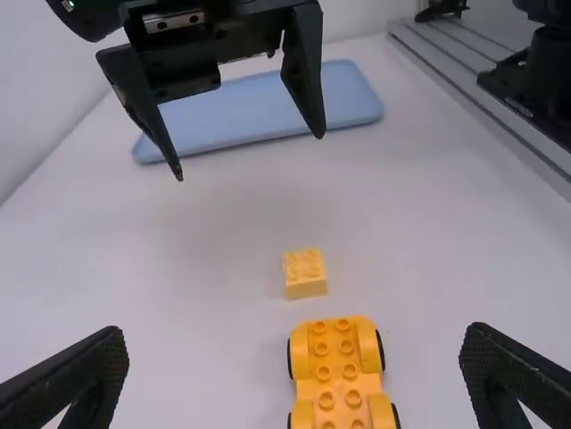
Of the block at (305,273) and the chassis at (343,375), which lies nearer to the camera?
chassis

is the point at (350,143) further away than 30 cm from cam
Yes.

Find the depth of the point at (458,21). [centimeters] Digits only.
70.1

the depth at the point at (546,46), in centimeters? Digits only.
32.9

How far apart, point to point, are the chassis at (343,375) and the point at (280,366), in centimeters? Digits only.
5.3

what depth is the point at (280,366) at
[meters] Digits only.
0.245

